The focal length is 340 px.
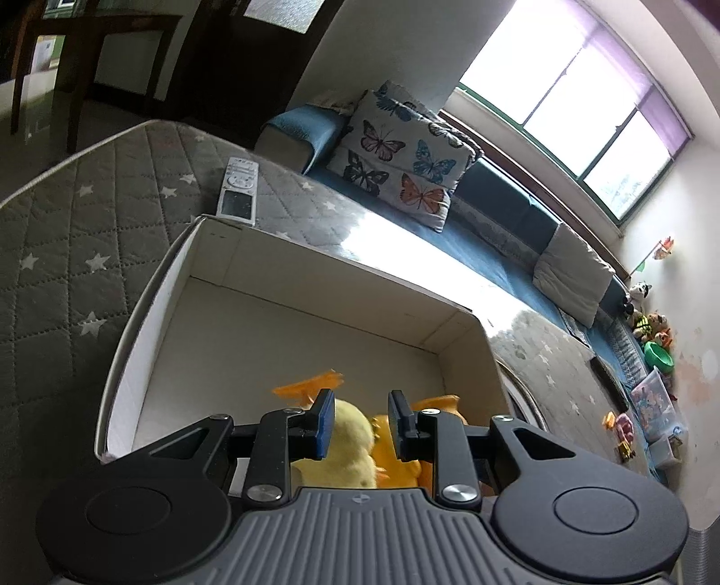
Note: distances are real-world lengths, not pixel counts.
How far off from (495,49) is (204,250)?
2.69 meters

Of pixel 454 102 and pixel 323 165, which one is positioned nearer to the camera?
pixel 323 165

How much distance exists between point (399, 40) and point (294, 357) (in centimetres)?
184.6

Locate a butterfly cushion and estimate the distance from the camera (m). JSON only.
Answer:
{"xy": [401, 167], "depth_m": 1.427}

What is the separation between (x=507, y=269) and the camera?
5.673ft

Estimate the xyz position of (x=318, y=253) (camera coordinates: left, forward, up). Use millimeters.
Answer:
(35, 261, 49)

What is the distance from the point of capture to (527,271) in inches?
74.77

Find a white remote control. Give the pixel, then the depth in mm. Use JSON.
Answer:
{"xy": [239, 191], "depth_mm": 369}

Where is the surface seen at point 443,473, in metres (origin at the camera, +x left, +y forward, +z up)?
(-0.018, 0.068, -0.036)

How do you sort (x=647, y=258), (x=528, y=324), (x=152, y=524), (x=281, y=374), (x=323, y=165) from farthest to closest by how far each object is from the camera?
(x=647, y=258)
(x=323, y=165)
(x=528, y=324)
(x=281, y=374)
(x=152, y=524)

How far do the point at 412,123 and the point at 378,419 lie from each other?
1494mm

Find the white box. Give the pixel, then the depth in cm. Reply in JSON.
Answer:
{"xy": [149, 315], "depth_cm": 15.7}

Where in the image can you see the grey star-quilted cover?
(54, 234)

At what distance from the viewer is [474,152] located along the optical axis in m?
1.49

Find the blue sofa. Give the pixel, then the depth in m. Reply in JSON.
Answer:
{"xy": [495, 189], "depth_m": 1.696}

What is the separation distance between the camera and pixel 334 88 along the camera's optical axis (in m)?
1.54

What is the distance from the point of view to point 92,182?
275 mm

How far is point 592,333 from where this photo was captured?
6.066ft

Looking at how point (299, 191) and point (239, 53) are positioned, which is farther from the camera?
point (239, 53)

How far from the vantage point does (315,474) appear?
7.07 inches

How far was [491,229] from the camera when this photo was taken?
180.9cm

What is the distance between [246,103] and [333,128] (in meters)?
0.97
